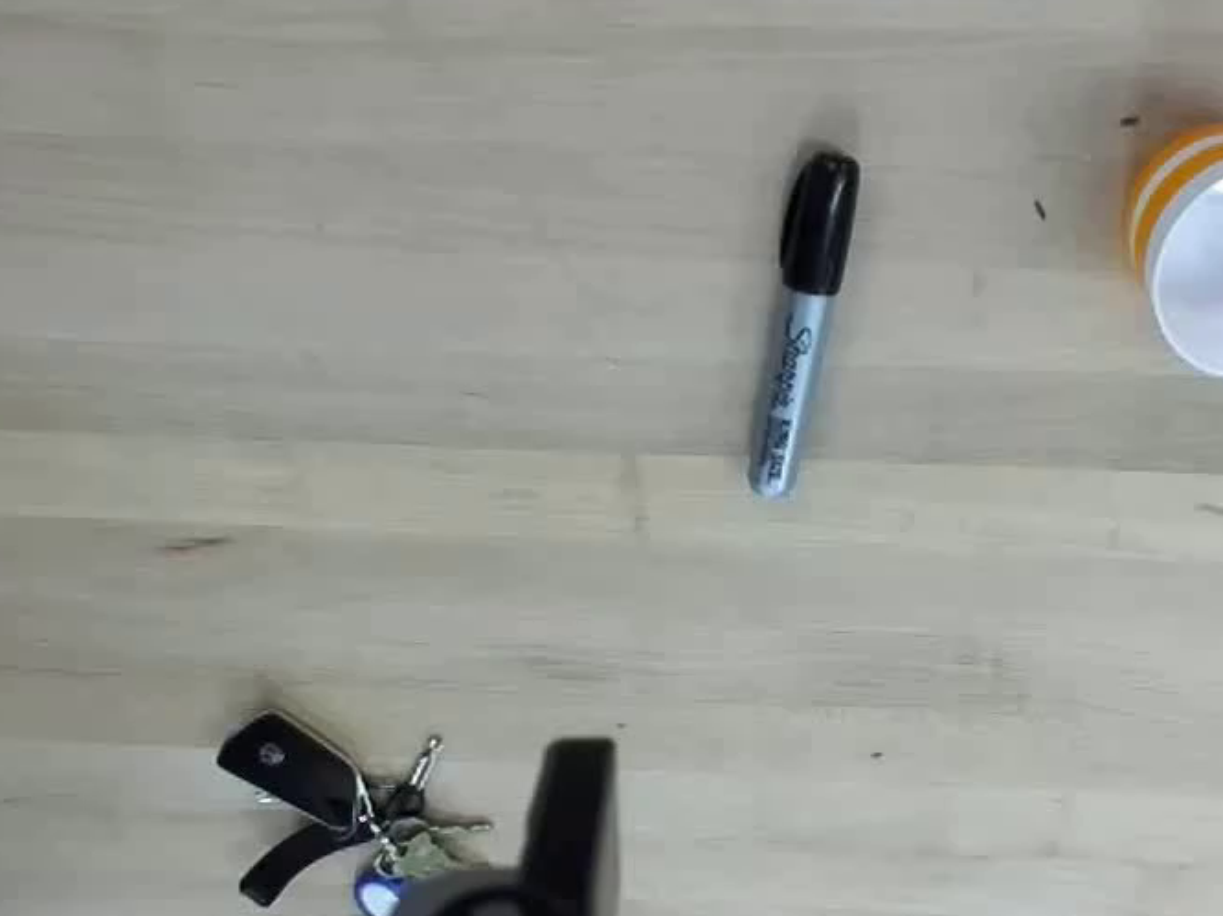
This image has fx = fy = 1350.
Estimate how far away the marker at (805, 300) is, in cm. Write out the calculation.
Actual span ≈ 14.0 cm
Opposite edges: (776, 497), (828, 152)
Span in pixels = √((828 - 776)² + (497 - 152)²) = 349 px
Distance from the camera = focal length × actual span / span in pixels = 1350 × 14.0 / 349 = 54.2 cm
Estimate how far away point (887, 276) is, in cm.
53.5
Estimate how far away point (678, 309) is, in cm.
54.8
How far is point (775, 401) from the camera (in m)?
0.547
